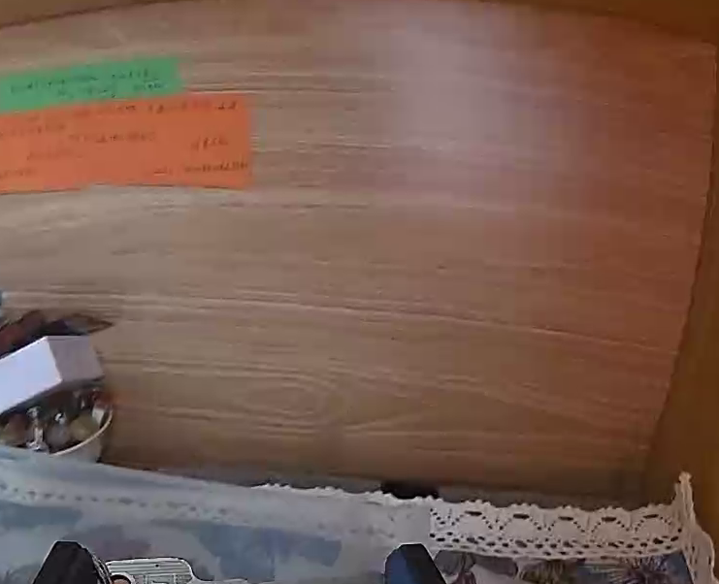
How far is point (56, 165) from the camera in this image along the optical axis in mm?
378

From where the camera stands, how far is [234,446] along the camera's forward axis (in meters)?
0.431

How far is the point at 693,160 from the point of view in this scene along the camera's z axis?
1.183 ft

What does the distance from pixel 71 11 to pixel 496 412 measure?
402 mm

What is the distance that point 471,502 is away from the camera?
35.9cm

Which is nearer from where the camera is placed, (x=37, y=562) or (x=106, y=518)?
(x=37, y=562)

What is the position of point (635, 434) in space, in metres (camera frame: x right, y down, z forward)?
(0.215, 0.096, 0.417)

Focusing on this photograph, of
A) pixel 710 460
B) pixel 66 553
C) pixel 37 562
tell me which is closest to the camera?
pixel 66 553

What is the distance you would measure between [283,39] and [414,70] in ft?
0.270

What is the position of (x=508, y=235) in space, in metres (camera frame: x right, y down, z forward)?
(0.098, -0.039, 0.386)

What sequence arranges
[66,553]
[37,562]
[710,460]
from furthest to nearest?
1. [710,460]
2. [37,562]
3. [66,553]

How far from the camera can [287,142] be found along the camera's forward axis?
1.227 feet

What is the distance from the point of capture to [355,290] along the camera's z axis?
0.400 m

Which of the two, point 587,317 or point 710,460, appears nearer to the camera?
point 710,460

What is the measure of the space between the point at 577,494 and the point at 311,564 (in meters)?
0.232

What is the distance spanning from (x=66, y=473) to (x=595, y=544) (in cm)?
34.3

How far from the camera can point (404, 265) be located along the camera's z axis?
15.53 inches

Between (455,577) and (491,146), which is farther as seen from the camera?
(491,146)

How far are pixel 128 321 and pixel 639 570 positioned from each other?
1.275 feet

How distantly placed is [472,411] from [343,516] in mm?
125

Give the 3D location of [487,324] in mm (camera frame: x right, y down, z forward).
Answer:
(88, 20, 403)

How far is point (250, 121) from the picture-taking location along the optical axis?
14.58 inches

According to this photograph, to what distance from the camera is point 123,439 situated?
431 millimetres
